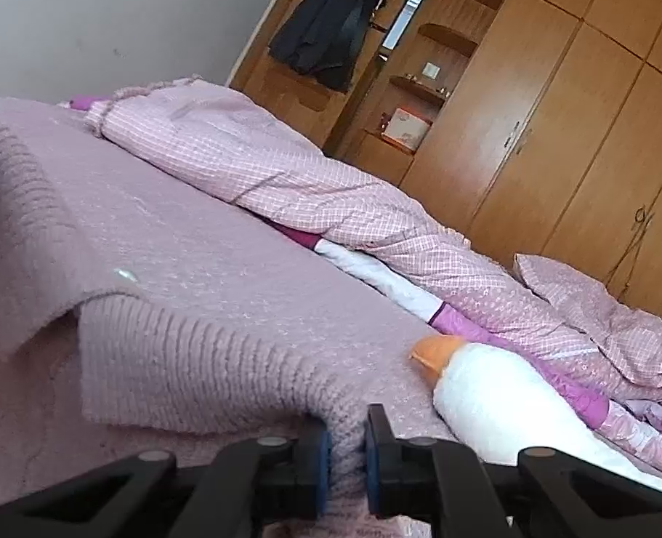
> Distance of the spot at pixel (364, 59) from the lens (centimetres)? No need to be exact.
about 306 cm
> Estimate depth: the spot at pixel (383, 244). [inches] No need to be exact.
about 42 in
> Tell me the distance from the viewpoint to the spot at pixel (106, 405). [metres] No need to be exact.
about 0.14 m
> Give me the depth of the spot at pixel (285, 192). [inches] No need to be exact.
about 42 in
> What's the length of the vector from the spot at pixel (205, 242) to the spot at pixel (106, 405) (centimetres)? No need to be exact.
about 66 cm
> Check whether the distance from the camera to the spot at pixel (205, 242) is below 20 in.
no
